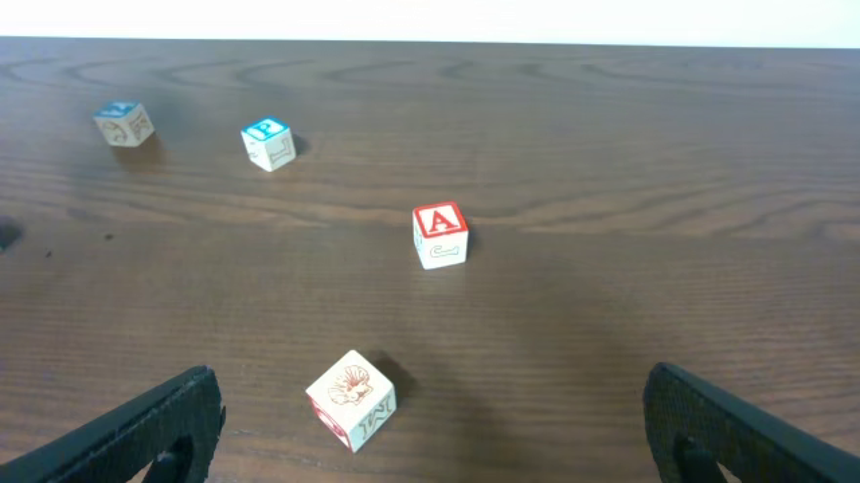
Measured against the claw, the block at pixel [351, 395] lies left.
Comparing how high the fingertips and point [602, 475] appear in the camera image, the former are higher.
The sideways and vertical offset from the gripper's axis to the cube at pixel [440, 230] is 0.8 centimetres right and 3.9 centimetres down.
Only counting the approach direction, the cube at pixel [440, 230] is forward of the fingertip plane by 18.4 centimetres.
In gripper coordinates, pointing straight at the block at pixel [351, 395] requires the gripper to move down.
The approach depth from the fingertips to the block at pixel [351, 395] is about 8.2 centimetres.
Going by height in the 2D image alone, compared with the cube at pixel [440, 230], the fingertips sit lower.
